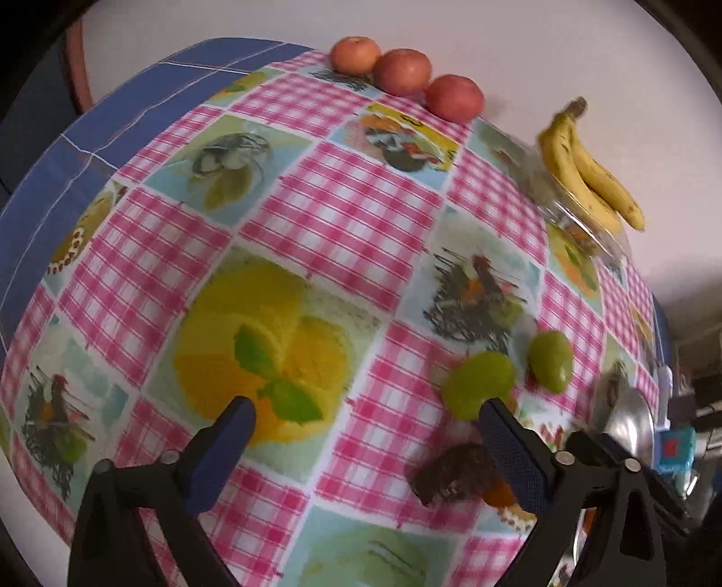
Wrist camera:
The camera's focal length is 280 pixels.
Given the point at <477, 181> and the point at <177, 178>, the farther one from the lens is the point at <477, 181>.
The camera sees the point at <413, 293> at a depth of 19 cm.
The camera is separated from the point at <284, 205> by 19 cm.
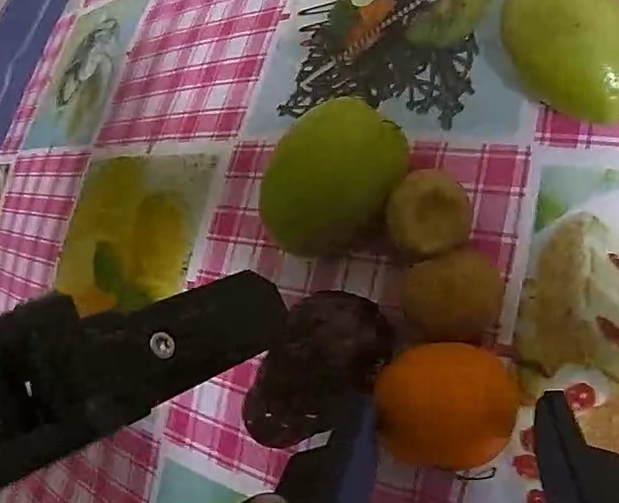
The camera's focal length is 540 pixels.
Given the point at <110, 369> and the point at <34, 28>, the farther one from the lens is the point at <34, 28>.
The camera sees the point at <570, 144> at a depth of 14 cm.
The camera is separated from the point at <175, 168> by 25 cm.
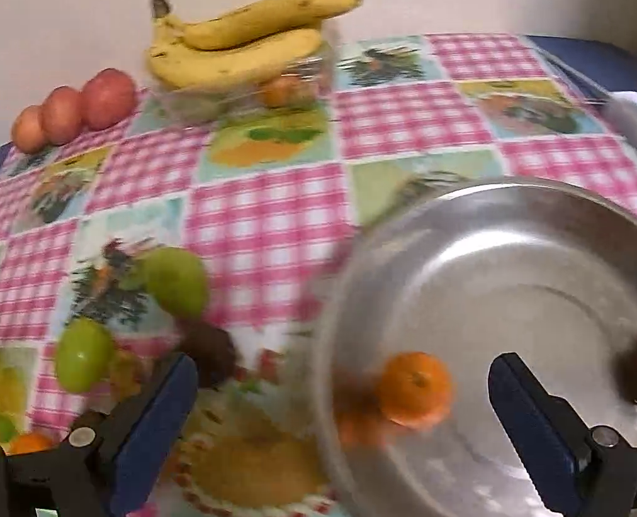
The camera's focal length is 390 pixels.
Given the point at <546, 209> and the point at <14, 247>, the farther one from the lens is the point at <14, 247>.
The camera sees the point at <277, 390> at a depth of 20 cm.
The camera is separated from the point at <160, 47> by 31 cm.
